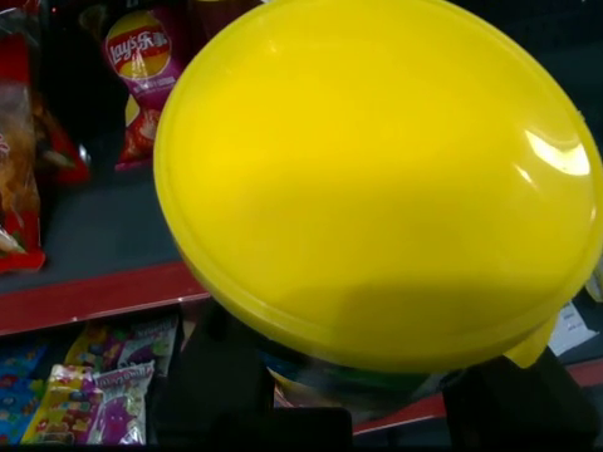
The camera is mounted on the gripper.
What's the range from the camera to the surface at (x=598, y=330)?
Its depth is about 67.2 cm.

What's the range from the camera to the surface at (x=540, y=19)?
Its depth is about 55.1 cm.

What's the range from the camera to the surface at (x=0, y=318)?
Its depth is about 38.1 cm.

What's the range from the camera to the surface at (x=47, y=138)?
Its depth is about 49.1 cm.

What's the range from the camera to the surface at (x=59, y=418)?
Its depth is about 70.5 cm.

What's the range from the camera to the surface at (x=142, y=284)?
Its depth is about 36.0 cm.

